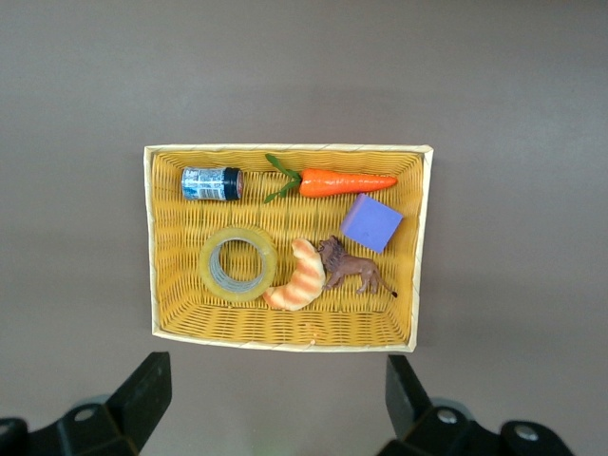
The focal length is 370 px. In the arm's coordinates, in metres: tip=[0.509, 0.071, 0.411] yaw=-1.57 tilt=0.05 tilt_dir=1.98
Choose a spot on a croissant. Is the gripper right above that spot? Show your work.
Croissant: at (294, 294)
Going straight down, the gripper lands at: (307, 232)
Error right in the image: about -0.020 m
Error up in the image: about -0.090 m
Image right, in the arm's axes = (cos(yaw), sin(yaw)) = (cos(-1.57), sin(-1.57)) = (0.001, -1.000)
Image up, in the arm's axes = (-sin(yaw), cos(yaw)) = (1.000, 0.001)
Move = error right * image right + error up * image up = -0.020 * (0.001, -1.000) + (-0.090) * (1.000, 0.001) = (-0.090, 0.020) m
Goal = tip + move = (0.509, 0.071) + (-0.090, 0.020) = (0.419, 0.091) m
Length of the move = sqrt((-0.090)^2 + 0.020^2) = 0.092 m
Lined up (within 0.02 m)? 0.092 >= 0.02, so no
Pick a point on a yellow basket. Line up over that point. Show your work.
Yellow basket: at (343, 320)
Going straight down, the gripper lands at: (307, 232)
Error right in the image: about 0.053 m
Error up in the image: about -0.136 m
Image right, in the arm's axes = (cos(yaw), sin(yaw)) = (cos(-1.57), sin(-1.57)) = (0.001, -1.000)
Image up, in the arm's axes = (-sin(yaw), cos(yaw)) = (1.000, 0.001)
Move = error right * image right + error up * image up = 0.053 * (0.001, -1.000) + (-0.136) * (1.000, 0.001) = (-0.136, -0.053) m
Goal = tip + move = (0.509, 0.071) + (-0.136, -0.053) = (0.373, 0.018) m
Length of the move = sqrt((-0.136)^2 + (-0.053)^2) = 0.146 m
Lined up before the move (within 0.02 m)? 0.146 >= 0.02, so no
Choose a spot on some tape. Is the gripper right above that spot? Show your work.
Tape: at (233, 290)
Going straight down, the gripper lands at: (307, 232)
Error right in the image: about -0.109 m
Error up in the image: about -0.077 m
Image right, in the arm's axes = (cos(yaw), sin(yaw)) = (cos(-1.57), sin(-1.57)) = (0.001, -1.000)
Image up, in the arm's axes = (-sin(yaw), cos(yaw)) = (1.000, 0.001)
Move = error right * image right + error up * image up = -0.109 * (0.001, -1.000) + (-0.077) * (1.000, 0.001) = (-0.077, 0.109) m
Goal = tip + move = (0.509, 0.071) + (-0.077, 0.109) = (0.432, 0.180) m
Length of the move = sqrt((-0.077)^2 + 0.109^2) = 0.133 m
Lined up (within 0.02 m)? 0.133 >= 0.02, so no
